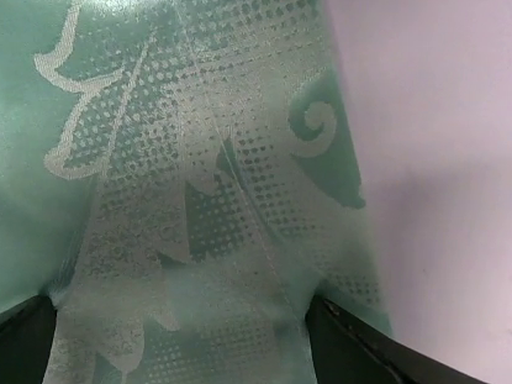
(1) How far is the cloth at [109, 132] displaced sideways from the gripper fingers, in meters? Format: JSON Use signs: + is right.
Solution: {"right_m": -0.017}
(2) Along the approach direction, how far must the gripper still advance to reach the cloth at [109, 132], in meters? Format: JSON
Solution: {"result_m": 0.019}
